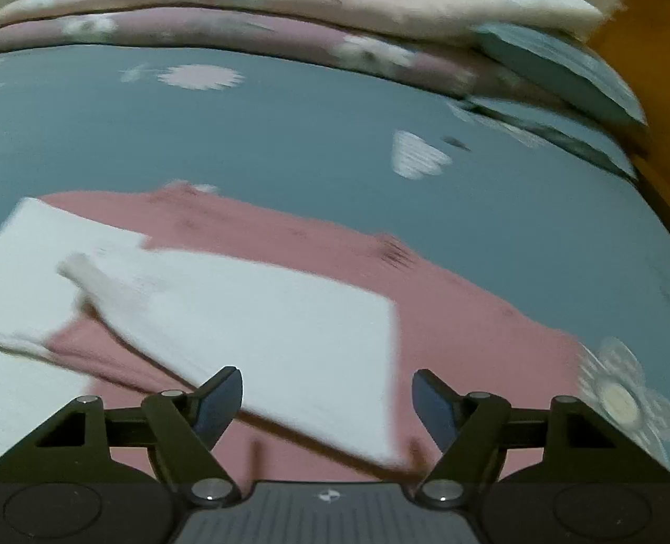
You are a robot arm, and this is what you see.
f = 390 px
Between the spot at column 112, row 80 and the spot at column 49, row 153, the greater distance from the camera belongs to the spot at column 112, row 80.
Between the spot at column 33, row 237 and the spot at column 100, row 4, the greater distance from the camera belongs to the spot at column 100, row 4.
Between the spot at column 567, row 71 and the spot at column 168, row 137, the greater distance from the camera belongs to the spot at column 567, row 71.
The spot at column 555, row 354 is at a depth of 25.3 cm.
